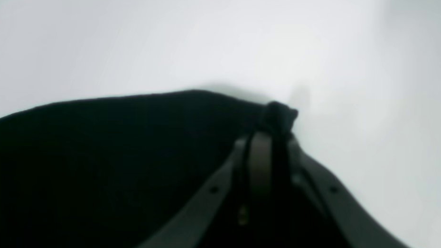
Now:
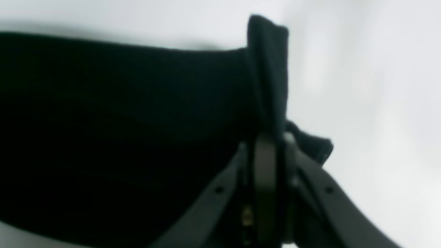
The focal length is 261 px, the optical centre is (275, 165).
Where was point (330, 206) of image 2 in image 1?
on the gripper
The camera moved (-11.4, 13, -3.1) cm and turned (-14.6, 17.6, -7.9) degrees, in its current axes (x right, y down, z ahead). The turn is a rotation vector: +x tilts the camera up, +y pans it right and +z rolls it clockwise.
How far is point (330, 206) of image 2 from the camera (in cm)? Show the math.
Same point in image 1: it moves with the camera, so can't triangulate
Depth ~ 7.7 cm
